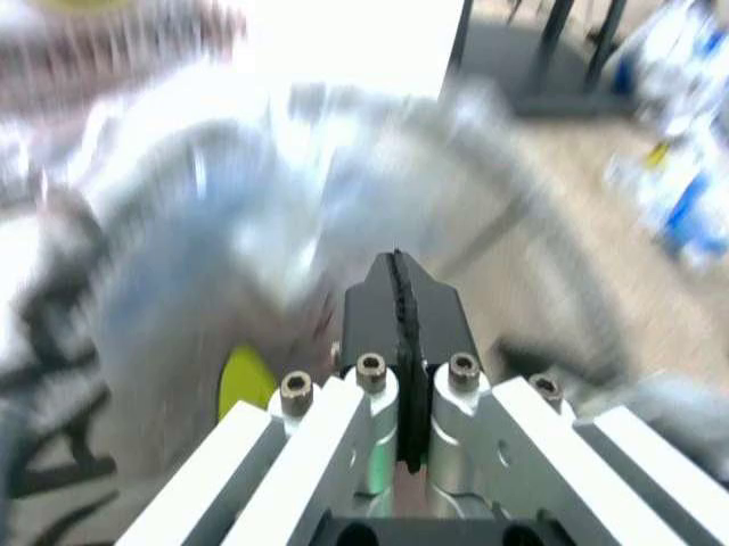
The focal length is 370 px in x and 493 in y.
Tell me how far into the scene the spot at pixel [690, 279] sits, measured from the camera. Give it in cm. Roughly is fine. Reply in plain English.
The spot at pixel [690, 279] sits 77 cm from the camera.
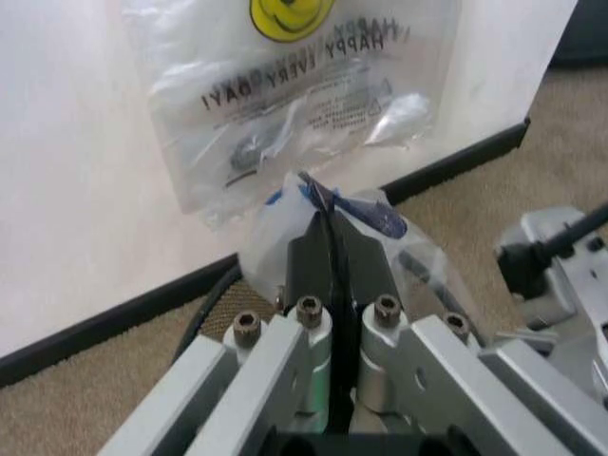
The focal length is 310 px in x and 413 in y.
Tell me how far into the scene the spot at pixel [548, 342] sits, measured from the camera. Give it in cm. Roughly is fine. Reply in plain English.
The spot at pixel [548, 342] sits 15 cm from the camera.
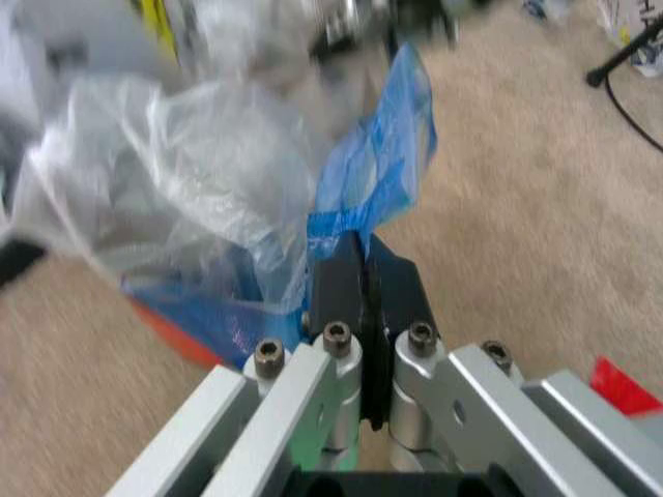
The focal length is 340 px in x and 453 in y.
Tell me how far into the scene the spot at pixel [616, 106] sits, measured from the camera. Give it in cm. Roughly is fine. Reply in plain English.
The spot at pixel [616, 106] sits 71 cm from the camera.
